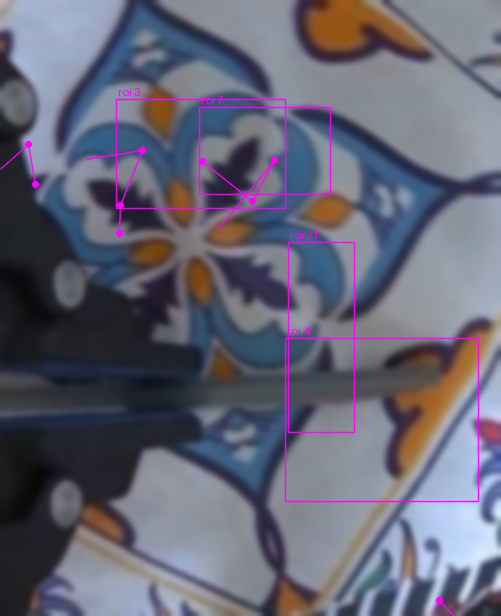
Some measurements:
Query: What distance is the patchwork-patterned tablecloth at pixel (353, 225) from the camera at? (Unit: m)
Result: 0.13 m.
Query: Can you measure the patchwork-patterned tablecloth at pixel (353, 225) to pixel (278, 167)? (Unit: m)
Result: 0.02 m.
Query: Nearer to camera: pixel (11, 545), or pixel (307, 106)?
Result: Pixel (11, 545).
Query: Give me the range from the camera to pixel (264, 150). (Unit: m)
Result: 0.13 m.
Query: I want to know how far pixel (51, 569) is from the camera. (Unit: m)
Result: 0.07 m.
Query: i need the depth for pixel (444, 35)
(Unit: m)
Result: 0.13 m.
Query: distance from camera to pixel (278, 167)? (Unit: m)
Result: 0.13 m.
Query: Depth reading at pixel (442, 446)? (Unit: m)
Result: 0.13 m.
